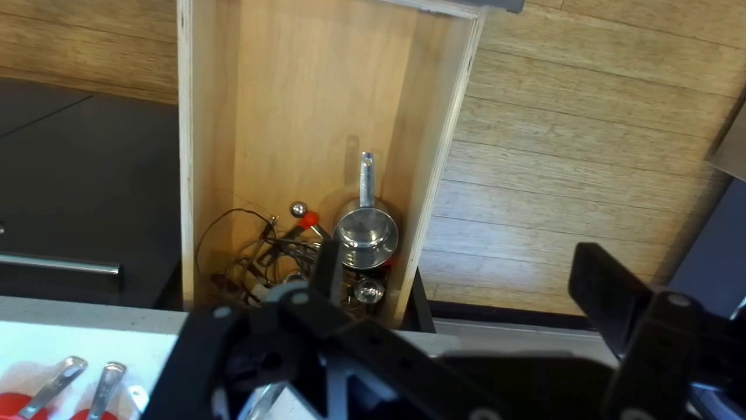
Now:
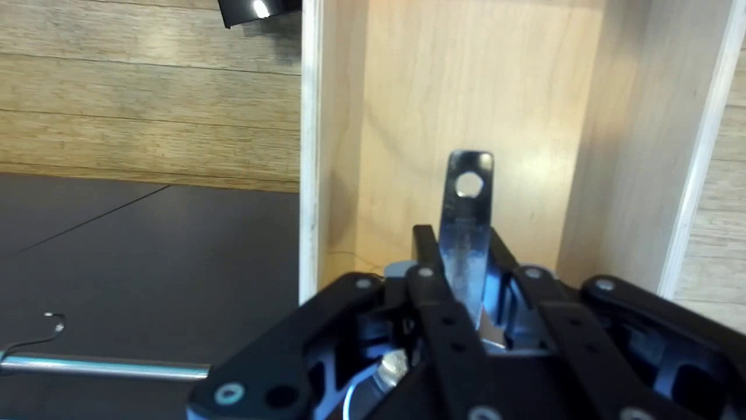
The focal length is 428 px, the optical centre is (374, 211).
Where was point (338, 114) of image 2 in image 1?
[216, 93]
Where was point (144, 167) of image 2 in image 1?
[64, 72]
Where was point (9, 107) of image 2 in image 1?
out of view
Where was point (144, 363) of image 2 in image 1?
[70, 260]
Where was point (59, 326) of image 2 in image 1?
[1, 230]
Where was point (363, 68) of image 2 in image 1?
[237, 59]
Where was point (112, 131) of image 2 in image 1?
[28, 31]
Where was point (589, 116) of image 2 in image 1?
[401, 111]
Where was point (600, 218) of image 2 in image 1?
[406, 181]
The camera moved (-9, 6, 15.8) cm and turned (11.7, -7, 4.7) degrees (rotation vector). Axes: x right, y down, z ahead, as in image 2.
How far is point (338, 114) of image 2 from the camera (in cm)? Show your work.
In image 1: (216, 93)
Lens distortion: small
Without the rotation = (216, 93) rotated by (-11.7, 7, -4.7) degrees = (272, 196)
Parallax in y = 196 - 114 = 82 px
Pixels from centre = 196 - 211 = -15 px
Depth = (focal length * move down - pixels from centre * move ahead) / parallax = (428 * 6 - (-15) * 15.8) / 82 = (2568 - (-237)) / 82 = 2805 / 82 = 34.2 cm
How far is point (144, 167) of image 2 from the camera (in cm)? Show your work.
In image 1: (64, 72)
Lens distortion: small
Without the rotation = (64, 72) rotated by (-11.7, 7, -4.7) degrees = (141, 191)
Parallax in y = 191 - 167 = 24 px
Pixels from centre = 191 - 211 = -20 px
Depth = (focal length * move down - pixels from centre * move ahead) / parallax = (428 * 6 - (-20) * 15.8) / 24 = (2568 - (-316)) / 24 = 2884 / 24 = 120.2 cm
